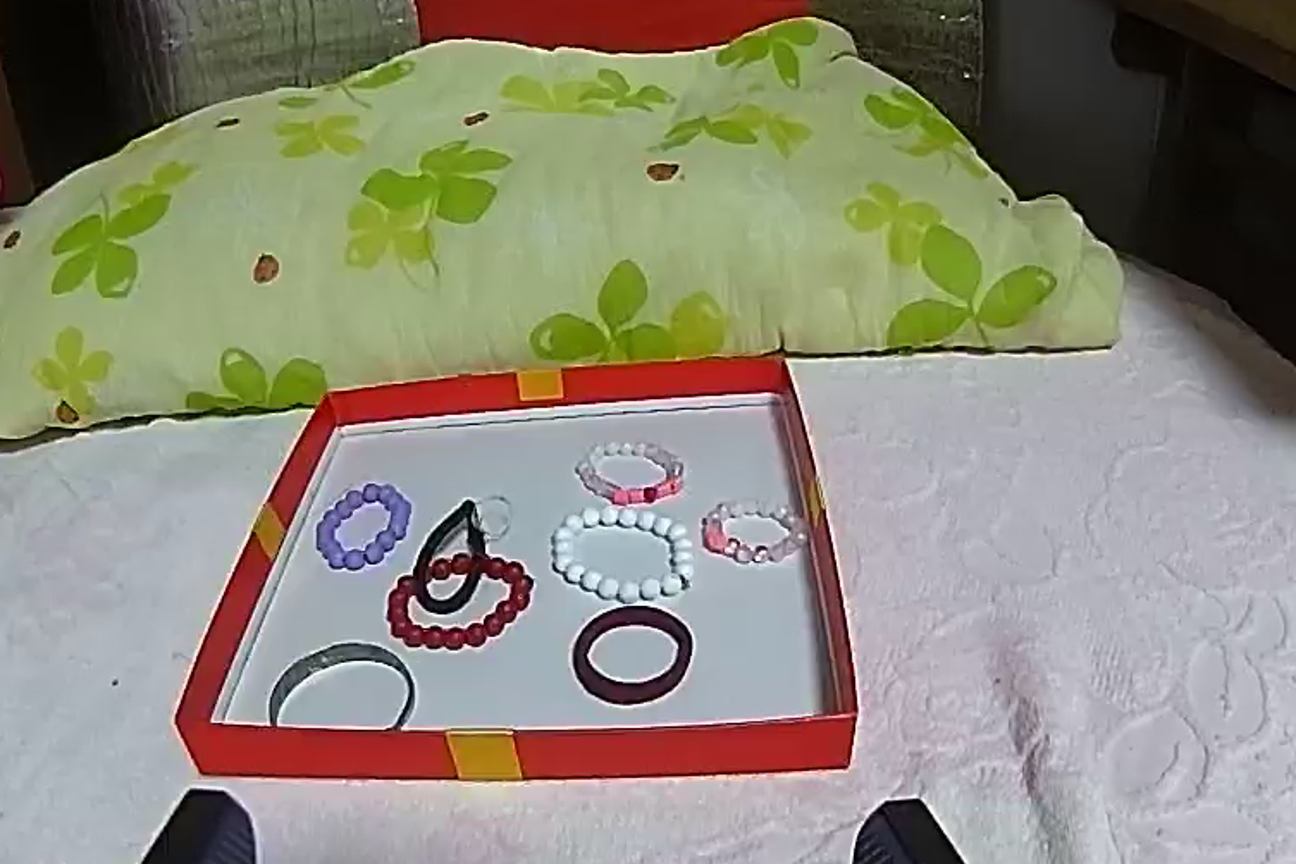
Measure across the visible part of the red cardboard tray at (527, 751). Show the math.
Actual size ~ 28.2 cm
Opposite edges: (228, 579), (836, 567)
Apparent size = sqrt((836 - 228)**2 + (579 - 567)**2) = 608 px
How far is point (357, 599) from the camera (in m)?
0.493
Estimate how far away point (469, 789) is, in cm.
40.0
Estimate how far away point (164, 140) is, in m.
0.772
